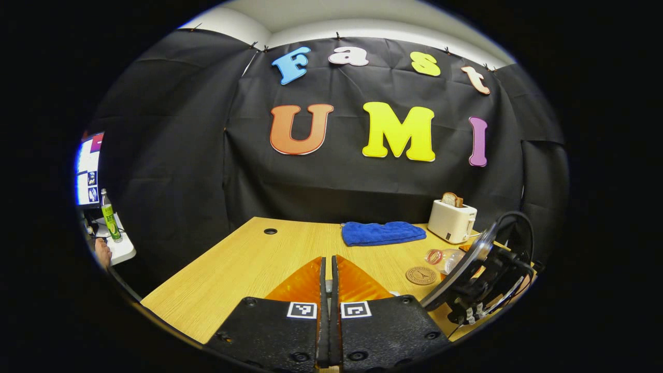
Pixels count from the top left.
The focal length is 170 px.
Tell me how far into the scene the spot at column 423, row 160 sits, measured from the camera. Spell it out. six hundred thirty-two millimetres
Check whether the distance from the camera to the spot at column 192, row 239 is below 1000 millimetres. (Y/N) Y
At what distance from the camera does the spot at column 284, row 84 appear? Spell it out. six hundred ninety-three millimetres
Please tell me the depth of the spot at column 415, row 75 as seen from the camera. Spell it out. five hundred seventy-seven millimetres
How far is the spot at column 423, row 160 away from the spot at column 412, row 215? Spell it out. two hundred eighty-five millimetres
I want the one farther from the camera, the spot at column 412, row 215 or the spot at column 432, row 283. the spot at column 412, row 215
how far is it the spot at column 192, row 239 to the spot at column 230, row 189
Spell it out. three hundred fifty millimetres
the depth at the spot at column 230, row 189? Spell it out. seven hundred thirty-one millimetres
